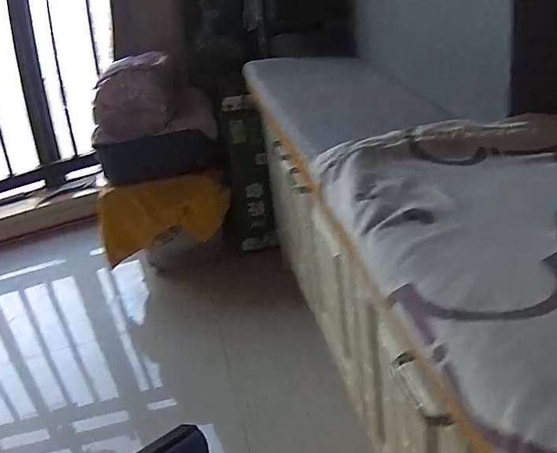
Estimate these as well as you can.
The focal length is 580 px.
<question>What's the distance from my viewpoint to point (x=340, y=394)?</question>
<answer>109.5 centimeters.</answer>
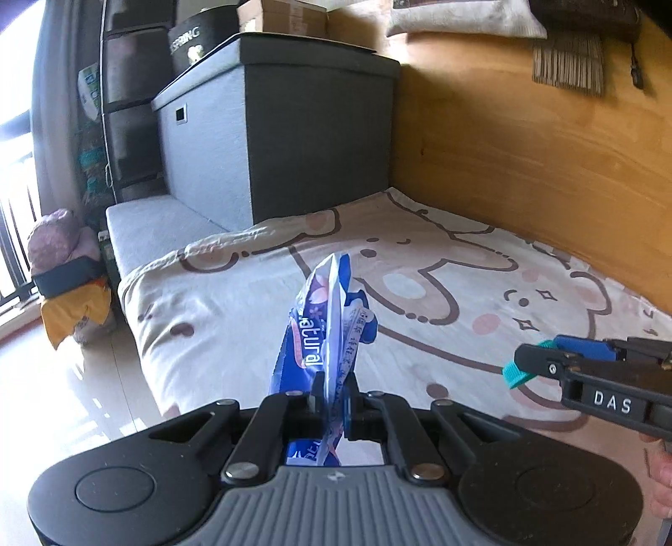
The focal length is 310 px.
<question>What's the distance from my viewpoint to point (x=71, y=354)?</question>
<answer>101.5 centimeters.</answer>
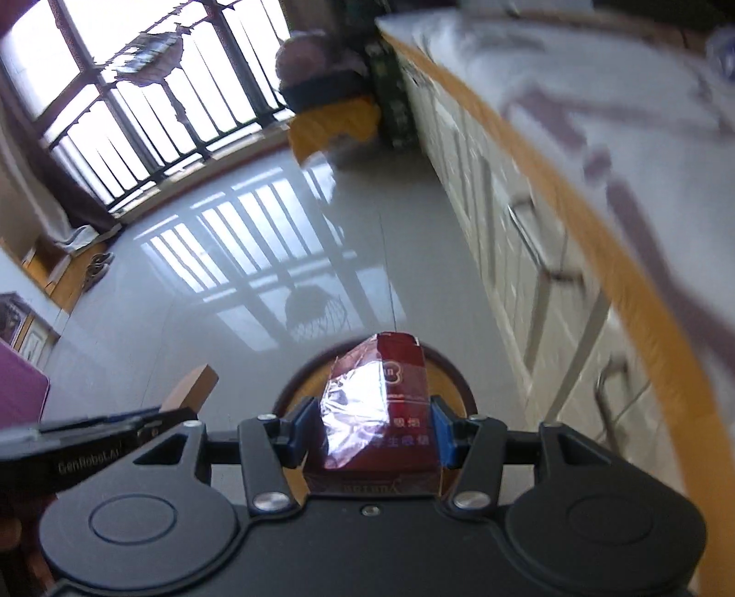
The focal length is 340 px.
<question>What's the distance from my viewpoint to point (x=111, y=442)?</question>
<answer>11.6 centimeters.</answer>
